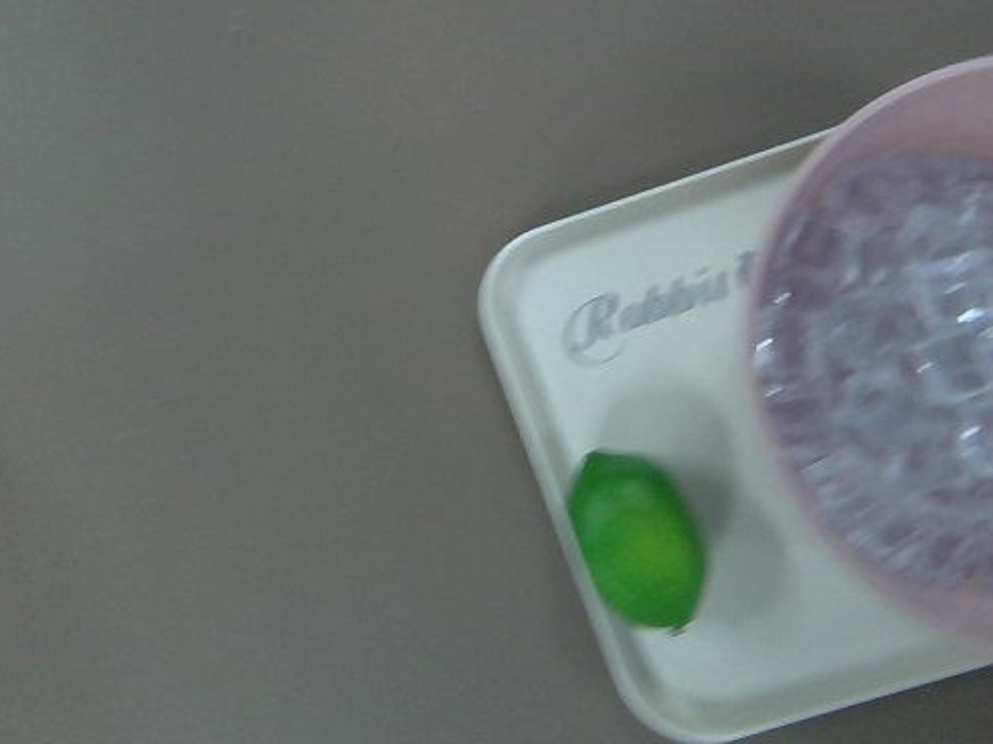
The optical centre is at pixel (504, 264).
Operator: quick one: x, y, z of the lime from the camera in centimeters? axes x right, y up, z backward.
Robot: (4.8, -9.8, -34.6)
